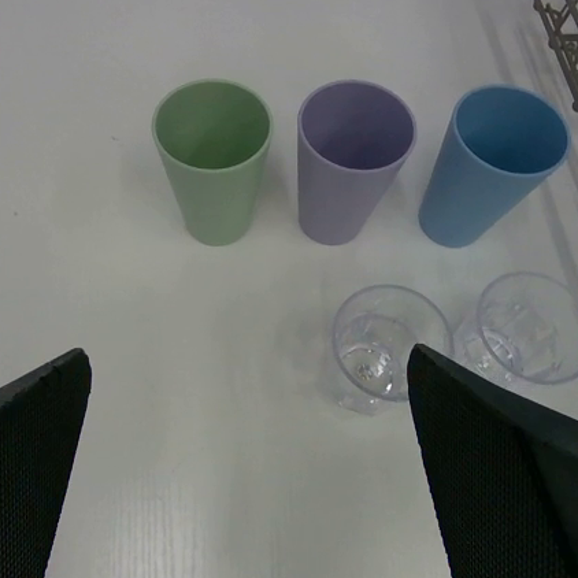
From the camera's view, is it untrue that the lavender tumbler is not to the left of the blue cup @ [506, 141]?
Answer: yes
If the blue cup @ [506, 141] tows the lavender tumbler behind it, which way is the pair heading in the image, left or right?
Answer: right
